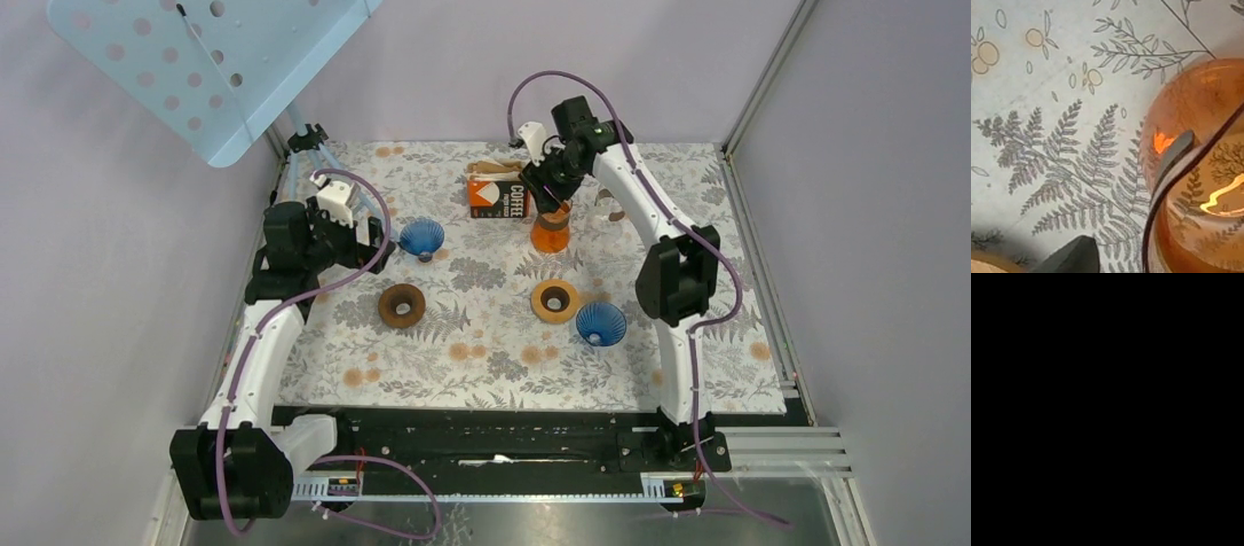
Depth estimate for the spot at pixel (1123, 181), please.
Its depth is about 11.5 inches.
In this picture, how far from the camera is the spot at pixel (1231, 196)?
The spot at pixel (1231, 196) sits about 11.3 inches away.
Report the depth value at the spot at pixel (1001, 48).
Somewhere near 11.3 inches.
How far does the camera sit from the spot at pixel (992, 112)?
Estimated at 11.6 inches.
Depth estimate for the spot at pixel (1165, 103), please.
Approximately 11.0 inches.
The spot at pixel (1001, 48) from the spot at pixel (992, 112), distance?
That's roughly 1.3 inches.
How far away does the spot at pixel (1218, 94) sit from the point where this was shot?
It's roughly 10.4 inches from the lens.
